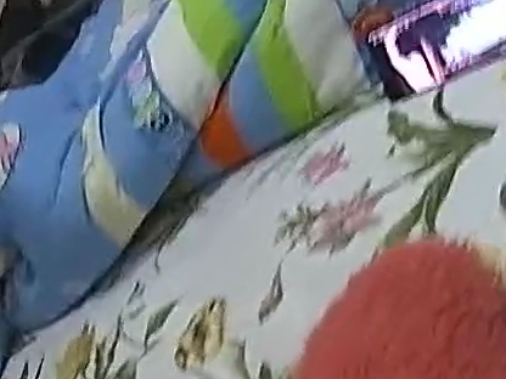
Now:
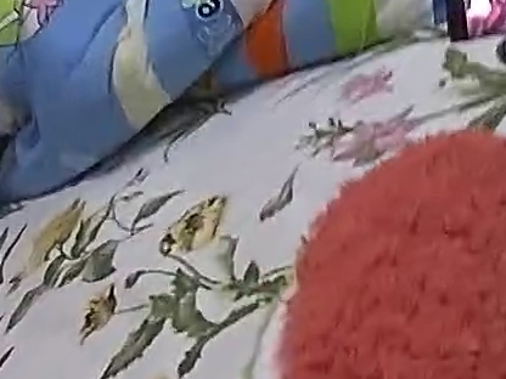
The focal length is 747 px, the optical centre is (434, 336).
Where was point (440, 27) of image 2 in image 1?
[377, 89]
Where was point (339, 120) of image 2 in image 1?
[307, 207]
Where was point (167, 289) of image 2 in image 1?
out of view
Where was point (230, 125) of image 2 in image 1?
[209, 224]
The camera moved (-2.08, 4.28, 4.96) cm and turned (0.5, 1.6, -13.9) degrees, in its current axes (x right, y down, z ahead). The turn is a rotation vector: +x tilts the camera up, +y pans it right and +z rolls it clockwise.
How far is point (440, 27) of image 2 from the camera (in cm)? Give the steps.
Same point in image 1: (377, 89)
Lens distortion: too large to triangulate
Depth by eye: about 64.1 cm
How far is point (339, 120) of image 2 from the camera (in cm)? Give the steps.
Same point in image 1: (307, 207)
Lens distortion: too large to triangulate
Depth by eye: about 59.1 cm
